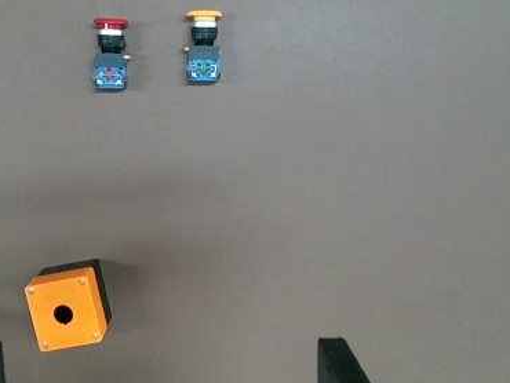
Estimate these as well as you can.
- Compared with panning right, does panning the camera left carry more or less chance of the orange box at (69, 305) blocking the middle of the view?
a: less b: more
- b
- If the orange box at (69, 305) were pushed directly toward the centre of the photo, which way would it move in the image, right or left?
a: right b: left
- a
